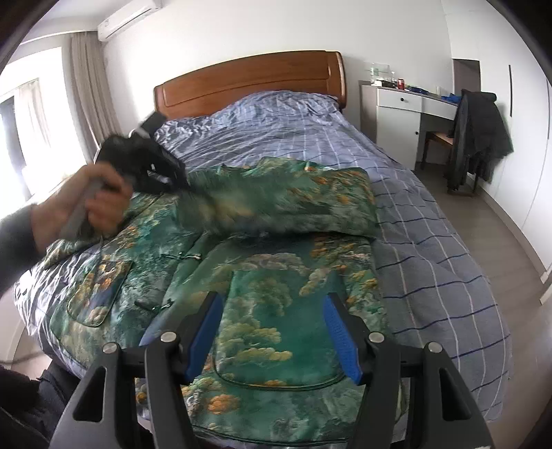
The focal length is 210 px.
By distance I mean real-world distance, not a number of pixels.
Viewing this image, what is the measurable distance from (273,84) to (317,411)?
6.606ft

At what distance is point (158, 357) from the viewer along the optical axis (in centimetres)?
6.1

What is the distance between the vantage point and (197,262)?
291 millimetres

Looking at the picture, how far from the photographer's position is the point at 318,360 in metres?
0.172

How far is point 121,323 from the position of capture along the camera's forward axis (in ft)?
0.733

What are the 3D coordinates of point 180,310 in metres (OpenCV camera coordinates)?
(-0.107, 0.084, 0.223)

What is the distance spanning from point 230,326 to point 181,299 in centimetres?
7.0

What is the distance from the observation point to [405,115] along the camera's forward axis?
3.998 feet

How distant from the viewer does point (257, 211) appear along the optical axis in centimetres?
30.0

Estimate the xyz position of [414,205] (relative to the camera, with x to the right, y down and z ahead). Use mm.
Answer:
(292, -68, 358)

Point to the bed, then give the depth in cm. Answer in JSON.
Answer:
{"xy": [431, 241], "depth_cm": 28.0}

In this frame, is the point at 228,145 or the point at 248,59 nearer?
the point at 228,145

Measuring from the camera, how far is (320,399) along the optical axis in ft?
0.462

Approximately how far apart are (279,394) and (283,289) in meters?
0.119

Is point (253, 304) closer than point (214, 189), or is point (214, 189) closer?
point (253, 304)

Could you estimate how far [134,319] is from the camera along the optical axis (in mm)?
228

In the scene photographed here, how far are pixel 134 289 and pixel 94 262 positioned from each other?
0.620 feet

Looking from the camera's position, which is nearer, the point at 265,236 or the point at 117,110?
the point at 265,236
